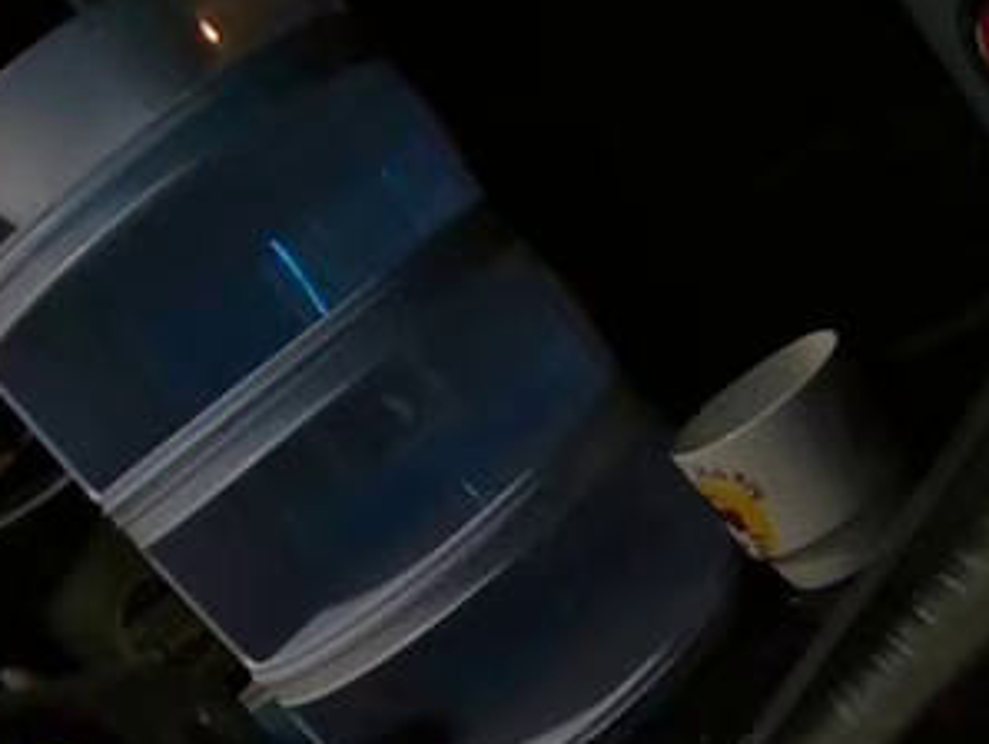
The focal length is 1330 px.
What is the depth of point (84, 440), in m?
0.581
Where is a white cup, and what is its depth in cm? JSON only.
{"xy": [788, 450], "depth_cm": 54.0}
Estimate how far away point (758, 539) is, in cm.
56.9
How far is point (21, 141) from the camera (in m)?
0.543
